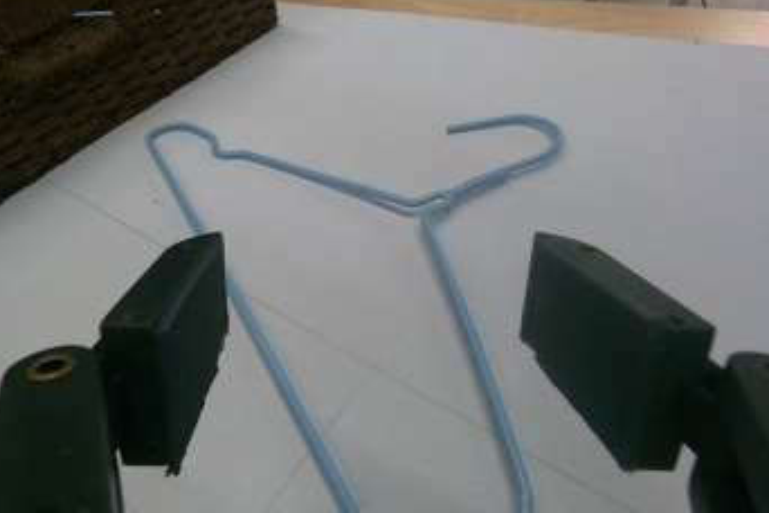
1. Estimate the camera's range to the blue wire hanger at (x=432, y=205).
Depth: 25.1 cm.
